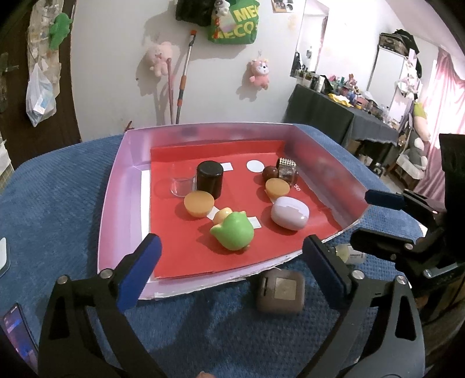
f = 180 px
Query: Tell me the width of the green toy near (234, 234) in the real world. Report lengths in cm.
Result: 3.8 cm
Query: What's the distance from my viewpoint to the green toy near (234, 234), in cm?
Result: 17.7 cm
